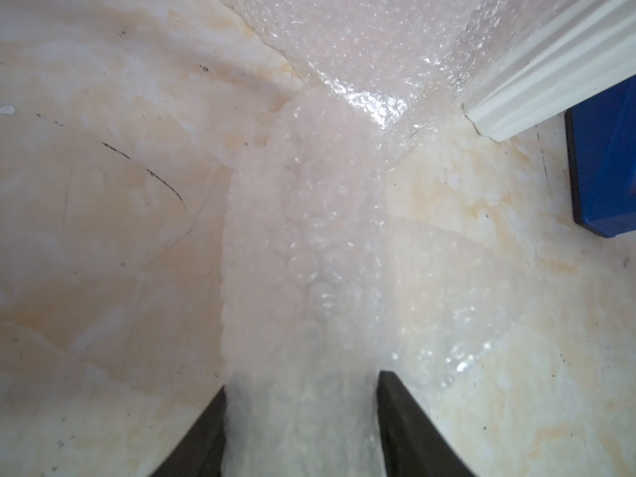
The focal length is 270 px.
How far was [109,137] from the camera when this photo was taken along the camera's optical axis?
0.138 metres

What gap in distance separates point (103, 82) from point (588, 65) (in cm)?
32.0

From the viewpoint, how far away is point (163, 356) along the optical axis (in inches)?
5.20

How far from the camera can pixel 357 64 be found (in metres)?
0.188

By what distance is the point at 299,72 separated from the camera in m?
0.192

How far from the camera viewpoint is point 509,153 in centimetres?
28.5

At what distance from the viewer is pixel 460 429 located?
0.649 ft

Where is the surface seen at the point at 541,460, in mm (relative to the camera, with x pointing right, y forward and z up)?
(181, 225, -169)

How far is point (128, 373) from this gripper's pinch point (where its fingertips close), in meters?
0.093

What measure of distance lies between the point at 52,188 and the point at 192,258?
7.1cm

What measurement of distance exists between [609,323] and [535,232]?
0.141m

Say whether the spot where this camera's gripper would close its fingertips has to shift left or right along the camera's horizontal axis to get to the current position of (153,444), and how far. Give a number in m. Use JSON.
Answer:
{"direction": "left", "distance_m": 0.075}

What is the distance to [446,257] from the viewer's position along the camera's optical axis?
22.1cm

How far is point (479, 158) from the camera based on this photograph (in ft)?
0.861

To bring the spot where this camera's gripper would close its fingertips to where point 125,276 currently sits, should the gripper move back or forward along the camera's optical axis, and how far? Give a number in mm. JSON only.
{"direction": "forward", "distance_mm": 35}

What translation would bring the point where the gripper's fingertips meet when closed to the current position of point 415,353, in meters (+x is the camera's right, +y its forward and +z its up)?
(0.072, 0.098, -0.027)

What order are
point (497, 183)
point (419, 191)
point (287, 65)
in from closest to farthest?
1. point (287, 65)
2. point (419, 191)
3. point (497, 183)

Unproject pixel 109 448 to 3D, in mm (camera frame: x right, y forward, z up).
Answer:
(-94, 118, -89)

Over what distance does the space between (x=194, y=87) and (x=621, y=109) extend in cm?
42.9

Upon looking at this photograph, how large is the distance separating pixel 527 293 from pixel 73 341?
0.337 metres

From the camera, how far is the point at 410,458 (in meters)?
0.066

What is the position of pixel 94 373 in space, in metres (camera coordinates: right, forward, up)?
(-0.103, 0.120, -0.058)

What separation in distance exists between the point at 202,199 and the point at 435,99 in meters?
0.214

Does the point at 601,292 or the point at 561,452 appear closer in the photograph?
the point at 561,452

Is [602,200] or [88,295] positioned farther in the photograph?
[602,200]

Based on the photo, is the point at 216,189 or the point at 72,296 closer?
the point at 72,296

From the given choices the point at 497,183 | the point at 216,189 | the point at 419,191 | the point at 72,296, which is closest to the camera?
the point at 72,296
